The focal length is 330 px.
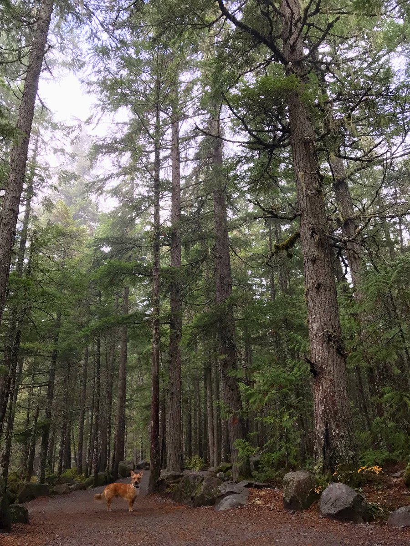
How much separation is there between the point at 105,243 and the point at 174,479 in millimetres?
11253

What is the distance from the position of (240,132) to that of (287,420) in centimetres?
776

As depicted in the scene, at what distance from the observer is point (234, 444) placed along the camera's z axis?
393 inches

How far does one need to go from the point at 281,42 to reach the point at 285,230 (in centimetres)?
1270

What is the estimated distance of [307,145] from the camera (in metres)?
7.48

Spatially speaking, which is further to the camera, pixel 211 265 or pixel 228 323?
pixel 211 265

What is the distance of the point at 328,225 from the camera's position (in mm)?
7191

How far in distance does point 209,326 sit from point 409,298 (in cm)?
761

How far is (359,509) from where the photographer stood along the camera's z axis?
4.80 m

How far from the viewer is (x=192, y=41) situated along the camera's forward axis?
28.0 ft

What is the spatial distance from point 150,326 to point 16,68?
15078mm

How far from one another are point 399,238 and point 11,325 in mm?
22899

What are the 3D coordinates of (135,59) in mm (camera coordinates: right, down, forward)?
(-2987, -9178, 14383)

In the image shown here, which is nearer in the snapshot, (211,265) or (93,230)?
(211,265)

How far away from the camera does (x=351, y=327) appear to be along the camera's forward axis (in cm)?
879

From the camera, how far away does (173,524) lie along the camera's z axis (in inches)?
262

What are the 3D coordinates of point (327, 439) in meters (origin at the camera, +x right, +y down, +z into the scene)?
(2.11, 2.88, 5.78)

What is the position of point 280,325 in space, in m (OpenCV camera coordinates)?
(2.88, 1.98, 12.71)

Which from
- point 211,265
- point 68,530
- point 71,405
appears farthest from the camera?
point 71,405

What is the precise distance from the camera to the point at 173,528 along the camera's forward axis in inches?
246

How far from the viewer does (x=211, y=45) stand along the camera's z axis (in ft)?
28.6

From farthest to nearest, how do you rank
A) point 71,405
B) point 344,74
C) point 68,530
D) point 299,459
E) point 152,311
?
point 71,405, point 152,311, point 299,459, point 344,74, point 68,530

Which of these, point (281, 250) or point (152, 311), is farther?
point (152, 311)
